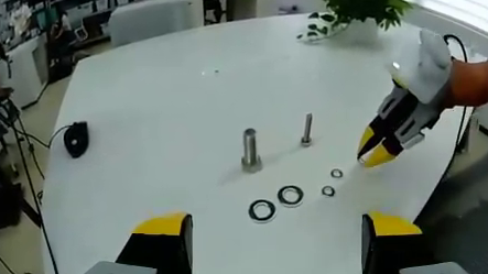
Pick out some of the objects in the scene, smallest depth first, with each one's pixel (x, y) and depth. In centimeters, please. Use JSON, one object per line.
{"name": "small metal bolt", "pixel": [251, 162], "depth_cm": 34.1}
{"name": "black computer mouse", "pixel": [76, 138], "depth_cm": 34.2}
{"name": "small metal bolt", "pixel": [305, 140], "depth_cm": 39.6}

